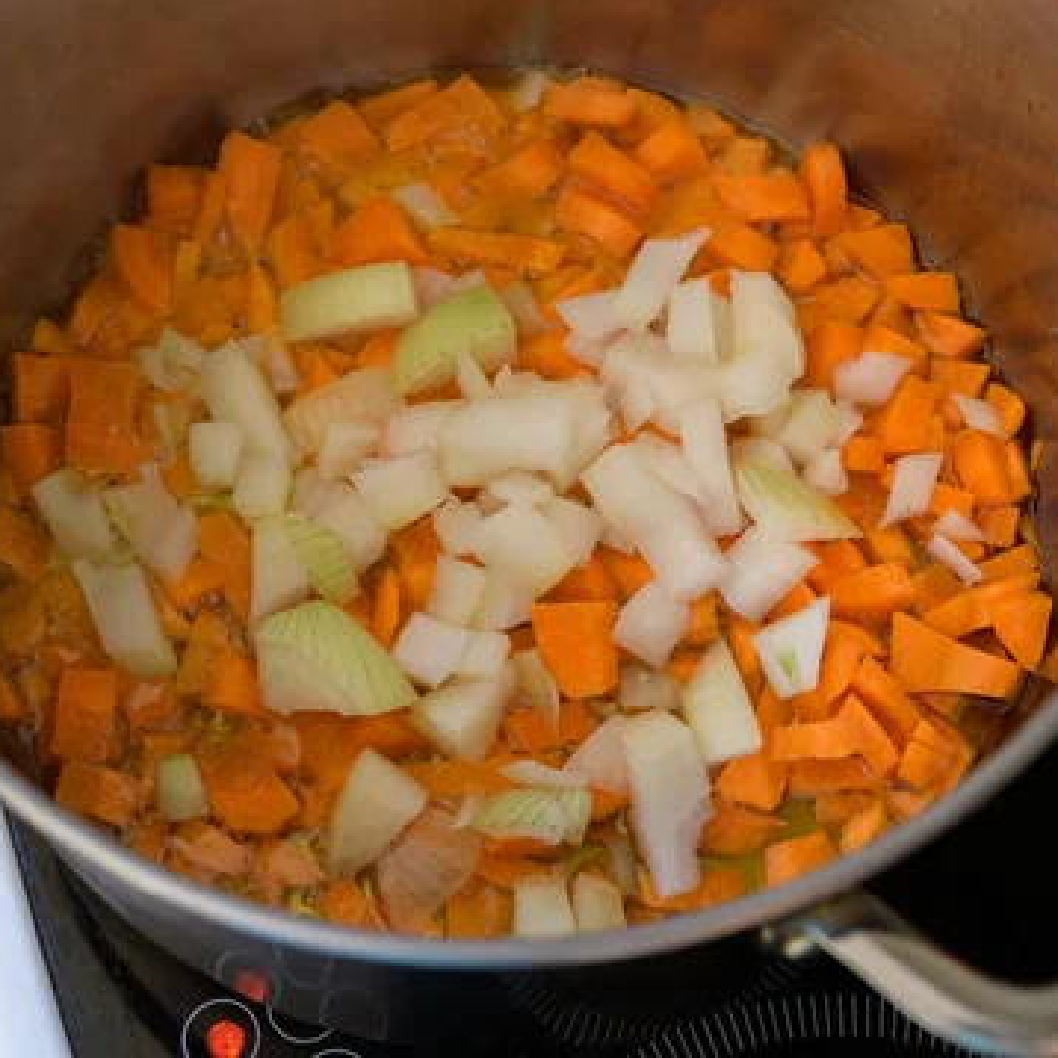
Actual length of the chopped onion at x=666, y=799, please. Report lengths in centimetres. 3.9 cm
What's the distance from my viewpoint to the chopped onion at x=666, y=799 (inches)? 21.3 in
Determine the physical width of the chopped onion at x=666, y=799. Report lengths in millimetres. 16 mm
